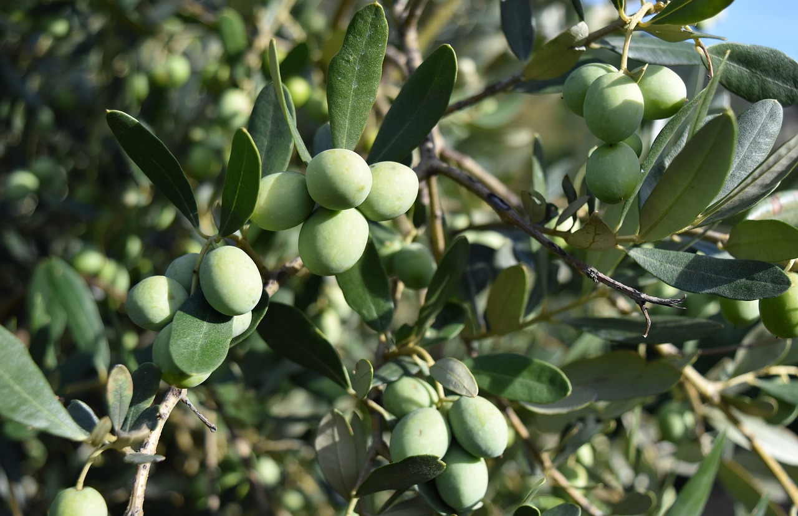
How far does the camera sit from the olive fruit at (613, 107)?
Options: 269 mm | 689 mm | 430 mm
269 mm

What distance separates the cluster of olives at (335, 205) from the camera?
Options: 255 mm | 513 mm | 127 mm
255 mm

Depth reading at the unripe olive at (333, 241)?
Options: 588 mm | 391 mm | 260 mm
260 mm

